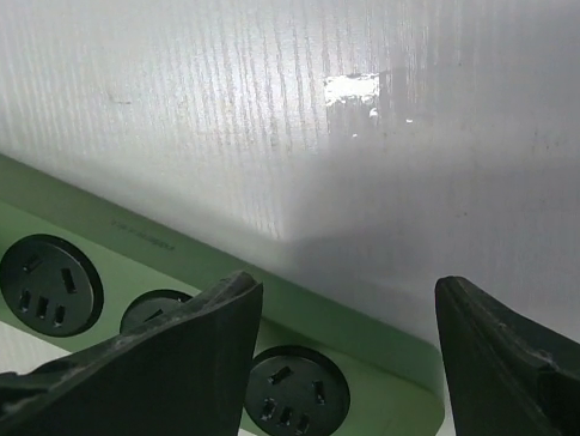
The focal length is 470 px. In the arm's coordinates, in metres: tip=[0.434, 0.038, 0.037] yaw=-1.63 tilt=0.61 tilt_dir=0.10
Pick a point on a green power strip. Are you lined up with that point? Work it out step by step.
Green power strip: pixel (394, 370)
Where the gripper would land if lowered straight down: (355, 256)
Offset right in the picture ≈ 0.016 m
Offset up in the picture ≈ -0.030 m
Picture right, in the arm's axes = (cos(yaw), sin(yaw)) = (cos(-1.63), sin(-1.63)) = (-0.059, -0.998)
Picture up, in the arm's axes = (-sin(yaw), cos(yaw)) = (0.998, -0.059)
Move = offset right · picture right + offset up · picture up = 0.016 · (-0.059, -0.998) + (-0.030) · (0.998, -0.059) = (-0.031, -0.014) m
Goal = tip + move = (0.434, 0.038) + (-0.031, -0.014) = (0.403, 0.024) m
Distance to move = √((-0.031)² + (-0.014)²) = 0.034 m
Lined up (within 0.02 m)? 0.034 ≥ 0.02, so no
